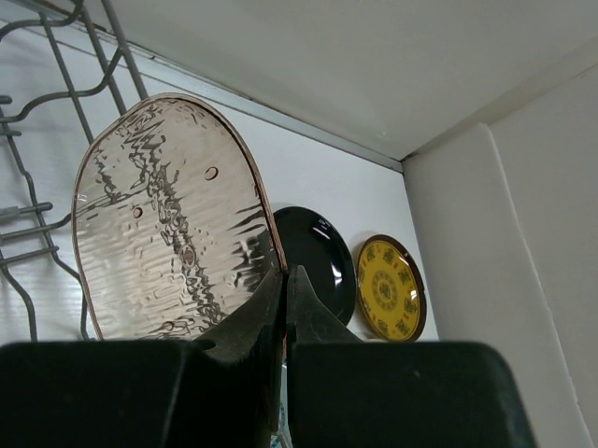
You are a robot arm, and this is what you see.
Looking through the camera, the surface at (x=65, y=223) is about 0.26 m away.
Given the pinkish copper plate located at (x=169, y=225) and the surface at (x=277, y=199), the farther one from the lens is the surface at (x=277, y=199).
Between the surface at (x=90, y=271) and the pinkish copper plate located at (x=169, y=225), the distance is 0.06 m.
Of the pair the surface at (x=442, y=26) and the surface at (x=90, y=271), the one farther out is the surface at (x=442, y=26).
The depth of the surface at (x=243, y=34) exceeds that of the surface at (x=84, y=32) by 0.05 m.
The image puts the surface at (x=53, y=187) at a depth of 0.27 m.
The segment joining the surface at (x=53, y=187) and the surface at (x=65, y=223) has a length of 0.03 m.
